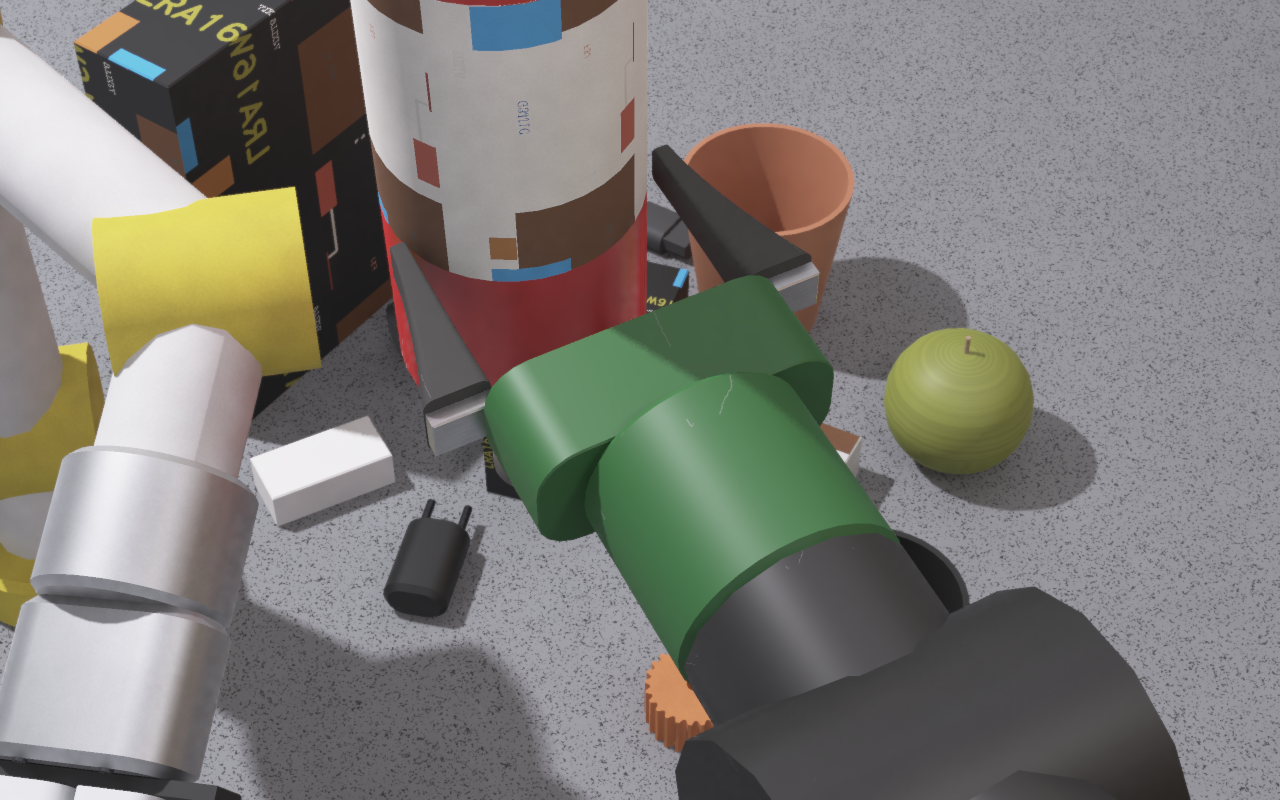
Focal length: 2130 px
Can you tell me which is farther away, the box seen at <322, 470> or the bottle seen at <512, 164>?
the box
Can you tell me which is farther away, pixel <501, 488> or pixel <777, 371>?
pixel <501, 488>
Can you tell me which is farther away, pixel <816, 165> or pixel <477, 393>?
pixel <816, 165>
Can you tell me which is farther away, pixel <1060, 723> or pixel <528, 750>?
pixel <528, 750>
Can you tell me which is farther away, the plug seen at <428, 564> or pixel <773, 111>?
pixel <773, 111>
